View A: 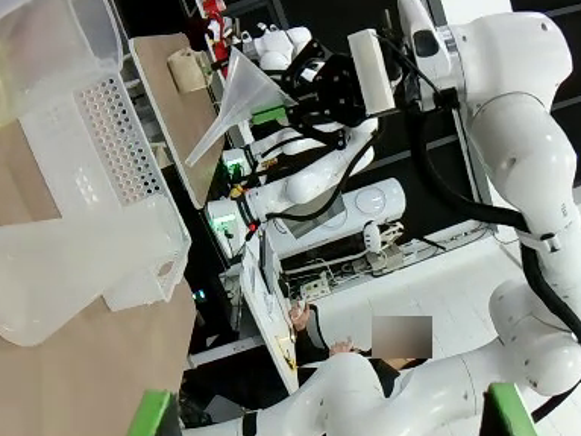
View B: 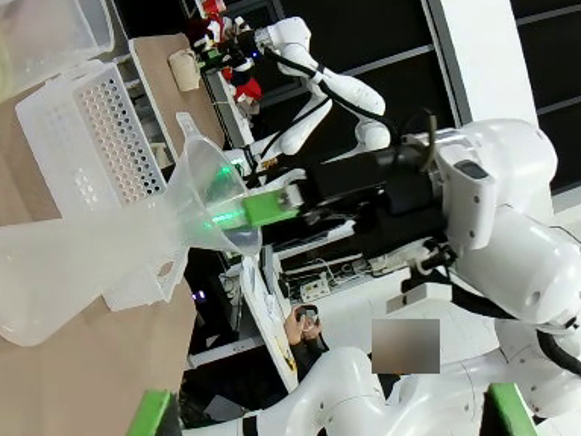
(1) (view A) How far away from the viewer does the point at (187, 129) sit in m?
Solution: The point at (187, 129) sits about 1.98 meters away.
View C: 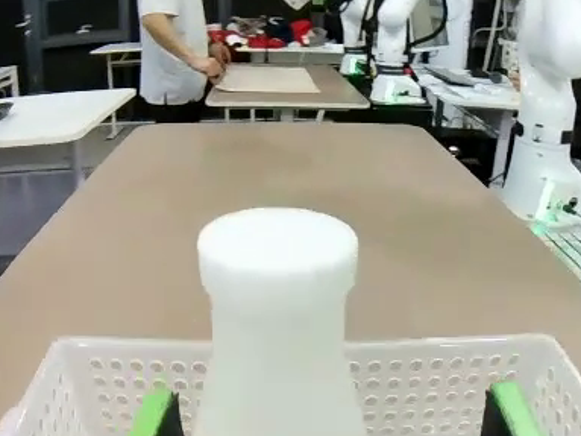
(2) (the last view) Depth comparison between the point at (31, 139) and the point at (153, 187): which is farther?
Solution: The point at (31, 139).
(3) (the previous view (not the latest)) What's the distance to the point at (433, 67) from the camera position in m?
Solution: 4.39 meters or so.
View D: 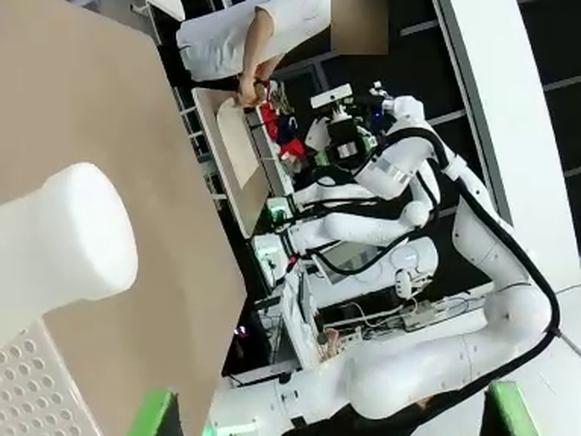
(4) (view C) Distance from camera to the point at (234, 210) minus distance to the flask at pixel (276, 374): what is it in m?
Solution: 0.53 meters, approximately.
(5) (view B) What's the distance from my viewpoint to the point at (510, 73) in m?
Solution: Looks like 4.18 meters.
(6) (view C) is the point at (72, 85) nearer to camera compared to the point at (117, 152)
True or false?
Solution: False.
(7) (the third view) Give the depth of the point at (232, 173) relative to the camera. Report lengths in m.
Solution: Somewhere near 0.80 meters.
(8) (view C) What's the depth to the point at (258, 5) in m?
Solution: It's 4.39 meters away.
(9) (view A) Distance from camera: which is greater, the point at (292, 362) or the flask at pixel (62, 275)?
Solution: The more distant is the point at (292, 362).
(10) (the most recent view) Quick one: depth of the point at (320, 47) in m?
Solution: Around 4.53 meters.
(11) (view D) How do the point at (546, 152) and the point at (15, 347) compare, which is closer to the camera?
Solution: Should be the point at (15, 347).
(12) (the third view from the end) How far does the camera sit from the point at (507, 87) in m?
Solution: About 4.23 meters.
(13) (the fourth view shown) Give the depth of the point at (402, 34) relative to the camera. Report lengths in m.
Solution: The point at (402, 34) sits about 4.49 meters away.
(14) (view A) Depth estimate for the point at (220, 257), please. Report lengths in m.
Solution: Looks like 2.02 meters.
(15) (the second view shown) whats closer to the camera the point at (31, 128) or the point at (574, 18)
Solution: The point at (31, 128), I think.
